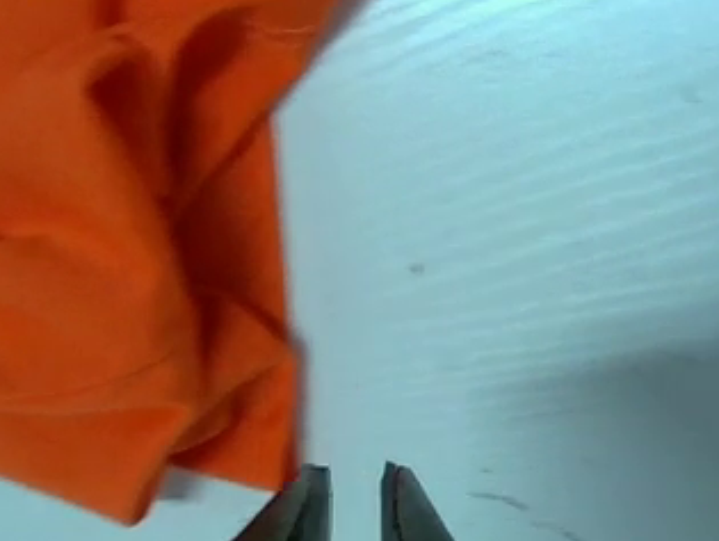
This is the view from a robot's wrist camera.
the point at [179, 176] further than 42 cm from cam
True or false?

False.

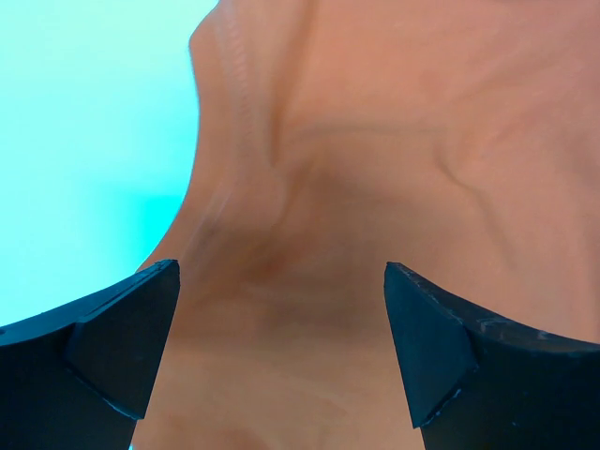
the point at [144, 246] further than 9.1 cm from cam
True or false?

True.

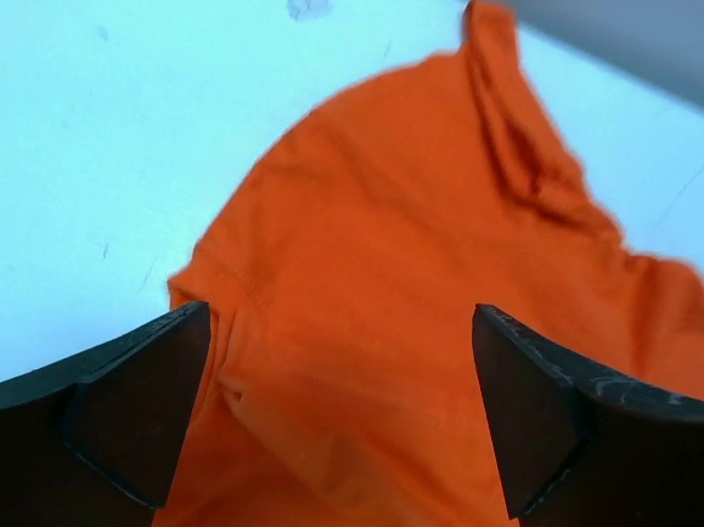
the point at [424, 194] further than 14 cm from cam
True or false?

True.

